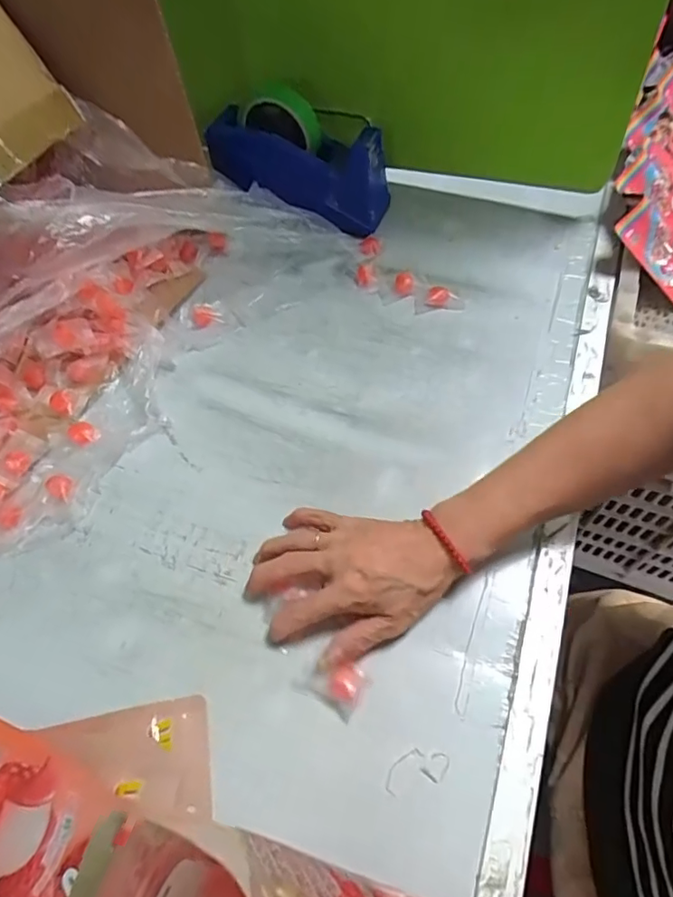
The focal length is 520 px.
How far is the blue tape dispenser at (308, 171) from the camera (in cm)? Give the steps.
Endpoints: (208, 126), (390, 202)
True span ≈ 21.9 cm
Span in the image = √((390 − 208)² + (202 − 126)²) = 197 px
Distance from the camera = focal length × true span / span in the image = 520 × 21.9 / 197 = 57.8 cm
